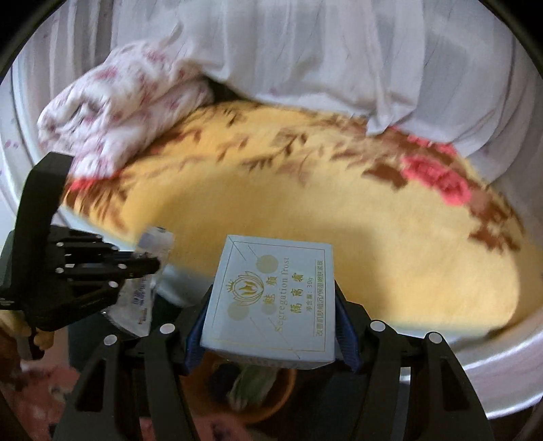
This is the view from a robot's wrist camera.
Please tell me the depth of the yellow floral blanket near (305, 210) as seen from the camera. 25.6 cm
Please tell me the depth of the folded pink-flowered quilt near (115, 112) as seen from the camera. 30.8 cm
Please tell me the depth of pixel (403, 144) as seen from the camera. 45.3 cm
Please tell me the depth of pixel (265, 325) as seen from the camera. 8.0 cm
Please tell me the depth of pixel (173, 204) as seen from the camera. 27.6 cm
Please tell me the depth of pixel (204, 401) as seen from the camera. 30.9 cm
